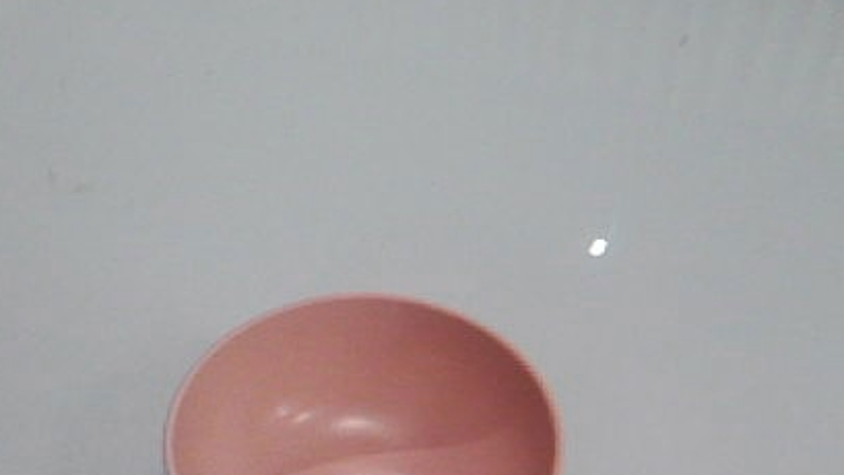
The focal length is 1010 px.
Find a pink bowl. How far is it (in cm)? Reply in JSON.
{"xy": [384, 412], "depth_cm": 40.0}
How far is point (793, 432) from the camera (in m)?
0.427
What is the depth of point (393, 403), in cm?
40.0
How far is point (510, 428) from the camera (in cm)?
37.2
